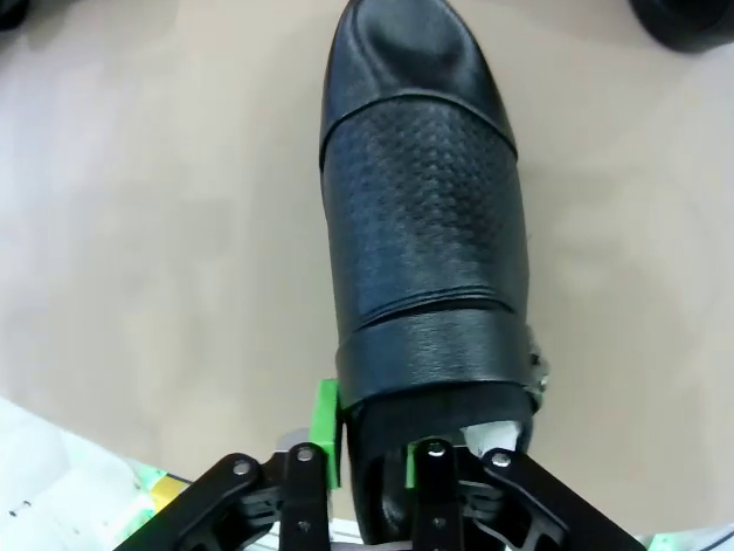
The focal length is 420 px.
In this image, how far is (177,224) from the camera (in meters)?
0.243

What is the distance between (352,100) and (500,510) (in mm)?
133

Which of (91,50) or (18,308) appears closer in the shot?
(91,50)

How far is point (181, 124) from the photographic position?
23.1 cm

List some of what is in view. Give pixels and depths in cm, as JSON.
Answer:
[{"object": "glossy black shoe", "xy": [419, 206], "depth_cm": 12.2}]

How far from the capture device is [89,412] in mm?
301

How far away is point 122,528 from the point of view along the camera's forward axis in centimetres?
41.1

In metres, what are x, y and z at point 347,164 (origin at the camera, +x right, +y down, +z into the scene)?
(-0.006, -0.036, 0.135)

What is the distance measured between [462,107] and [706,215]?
15.2 centimetres

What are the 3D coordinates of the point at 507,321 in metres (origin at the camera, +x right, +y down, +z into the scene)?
(0.039, 0.013, 0.114)

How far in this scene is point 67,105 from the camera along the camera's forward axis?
254mm

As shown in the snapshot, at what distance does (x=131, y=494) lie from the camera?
45.2 cm

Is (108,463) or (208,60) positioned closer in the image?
(208,60)

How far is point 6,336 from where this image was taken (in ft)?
1.063

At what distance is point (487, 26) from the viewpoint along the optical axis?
0.182 m

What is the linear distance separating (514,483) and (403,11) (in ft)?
0.531

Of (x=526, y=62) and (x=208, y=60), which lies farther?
(x=208, y=60)

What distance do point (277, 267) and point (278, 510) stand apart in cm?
15.3
